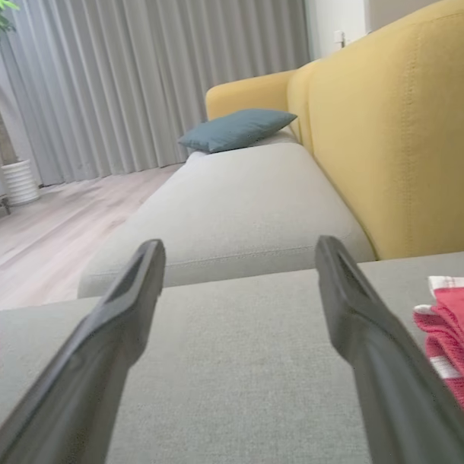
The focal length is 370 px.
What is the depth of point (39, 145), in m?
3.940
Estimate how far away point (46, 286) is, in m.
1.512
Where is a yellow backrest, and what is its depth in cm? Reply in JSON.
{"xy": [459, 111], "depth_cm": 49.0}
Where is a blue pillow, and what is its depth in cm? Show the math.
Pixel: (226, 134)
Endpoints: (187, 147), (288, 113)
Size in the image = sqrt((288 - 187)^2 + (147 - 113)^2) = 107 px
Physical size: about 51.3 cm
Distance from the camera = focal length * physical size / size in the image = 370 * 51.3 / 107 = 177.4 cm
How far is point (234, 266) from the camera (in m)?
0.647
